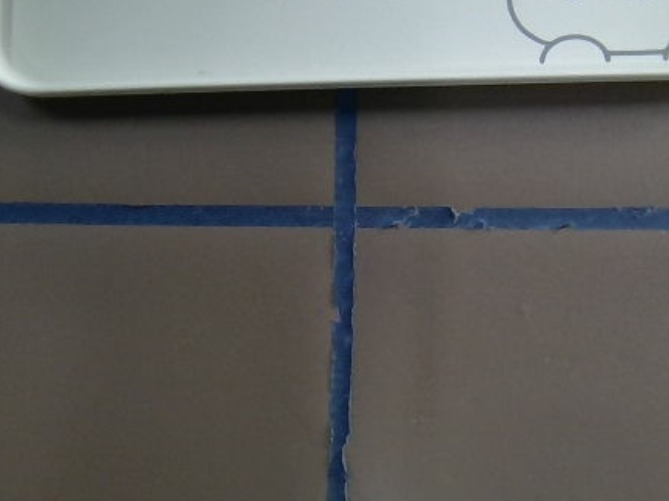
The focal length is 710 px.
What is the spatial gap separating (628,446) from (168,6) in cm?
28.9

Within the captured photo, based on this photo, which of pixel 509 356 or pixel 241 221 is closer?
pixel 509 356

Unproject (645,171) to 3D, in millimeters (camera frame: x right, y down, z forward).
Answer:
(138, -35, 314)

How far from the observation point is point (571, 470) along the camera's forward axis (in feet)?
0.984

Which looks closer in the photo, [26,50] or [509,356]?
[509,356]

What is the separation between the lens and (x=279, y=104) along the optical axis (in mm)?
335

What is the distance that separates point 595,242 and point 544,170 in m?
0.039

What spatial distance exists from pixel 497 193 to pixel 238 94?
0.419 ft

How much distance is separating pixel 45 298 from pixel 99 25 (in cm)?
13.1

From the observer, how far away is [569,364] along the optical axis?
306mm

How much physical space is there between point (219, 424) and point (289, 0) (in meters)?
0.198

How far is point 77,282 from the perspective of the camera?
0.333 metres

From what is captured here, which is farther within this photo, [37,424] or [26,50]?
[26,50]

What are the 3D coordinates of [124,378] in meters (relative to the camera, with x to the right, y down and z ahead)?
(-0.095, 0.058, 0.325)

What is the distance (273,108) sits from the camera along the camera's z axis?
0.335 metres

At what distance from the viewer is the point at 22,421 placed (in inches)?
12.87

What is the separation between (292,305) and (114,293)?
0.082m

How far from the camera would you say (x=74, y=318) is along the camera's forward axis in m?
0.331

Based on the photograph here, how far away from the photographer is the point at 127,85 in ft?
1.091

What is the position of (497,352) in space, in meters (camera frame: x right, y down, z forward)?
(0.072, 0.045, 0.310)

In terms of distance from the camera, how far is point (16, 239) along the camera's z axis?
0.339 metres
